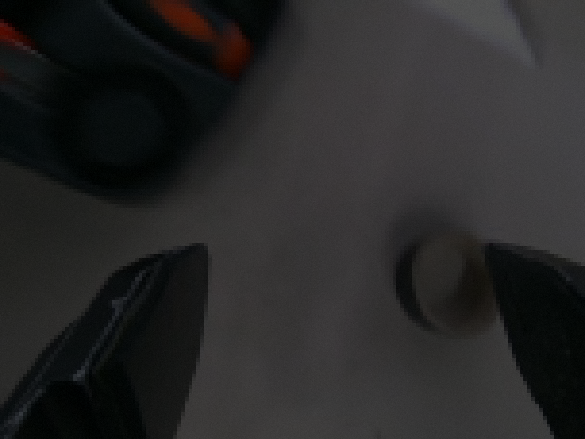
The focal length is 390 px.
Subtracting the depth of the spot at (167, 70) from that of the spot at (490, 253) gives -0.082 m.
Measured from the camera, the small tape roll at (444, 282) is 0.191 m away.
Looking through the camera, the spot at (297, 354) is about 0.171 m away.
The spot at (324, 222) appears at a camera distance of 0.187 m.
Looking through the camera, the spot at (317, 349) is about 0.174 m away.
